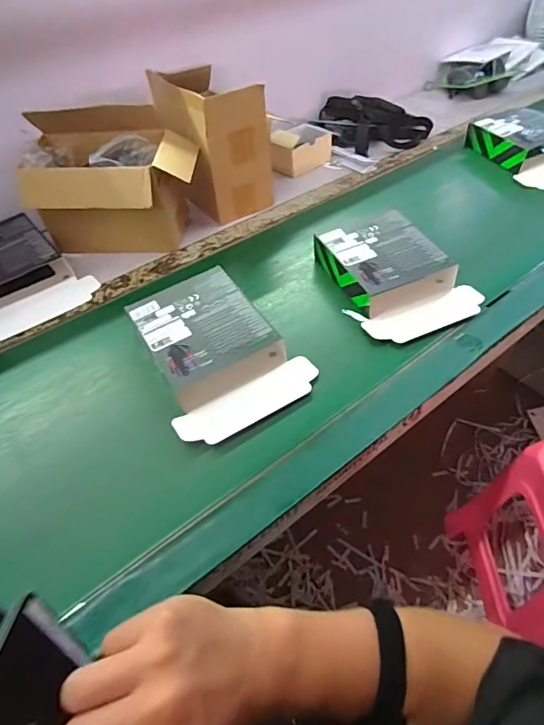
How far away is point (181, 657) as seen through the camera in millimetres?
249

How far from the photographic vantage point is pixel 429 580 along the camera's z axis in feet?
3.790

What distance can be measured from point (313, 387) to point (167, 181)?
17.49 inches

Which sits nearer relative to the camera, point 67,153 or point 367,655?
point 367,655

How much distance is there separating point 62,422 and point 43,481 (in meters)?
0.080

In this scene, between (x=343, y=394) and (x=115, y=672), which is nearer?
(x=115, y=672)

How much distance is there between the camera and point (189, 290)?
68.0cm

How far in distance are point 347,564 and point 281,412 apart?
0.778m

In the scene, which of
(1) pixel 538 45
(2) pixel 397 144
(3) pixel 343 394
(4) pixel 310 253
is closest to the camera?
(3) pixel 343 394

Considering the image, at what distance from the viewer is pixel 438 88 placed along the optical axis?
1355 mm

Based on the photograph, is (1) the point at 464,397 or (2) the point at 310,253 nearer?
(2) the point at 310,253

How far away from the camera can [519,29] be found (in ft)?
4.946

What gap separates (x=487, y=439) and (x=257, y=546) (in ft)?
3.659

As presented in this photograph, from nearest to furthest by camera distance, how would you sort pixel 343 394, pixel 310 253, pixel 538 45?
pixel 343 394, pixel 310 253, pixel 538 45

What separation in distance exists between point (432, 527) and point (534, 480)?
0.481 m

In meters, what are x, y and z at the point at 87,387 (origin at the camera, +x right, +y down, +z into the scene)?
(-0.264, 0.034, 0.660)

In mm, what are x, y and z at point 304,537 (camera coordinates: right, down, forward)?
(89, 478, 1264)

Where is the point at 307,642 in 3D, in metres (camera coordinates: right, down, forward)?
(0.023, 0.180, 0.299)

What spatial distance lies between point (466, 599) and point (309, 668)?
3.384 feet

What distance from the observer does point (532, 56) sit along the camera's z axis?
4.528 feet

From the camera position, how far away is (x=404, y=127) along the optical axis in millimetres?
1119

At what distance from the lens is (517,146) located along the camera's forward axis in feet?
3.119

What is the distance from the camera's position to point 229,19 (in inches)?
37.77
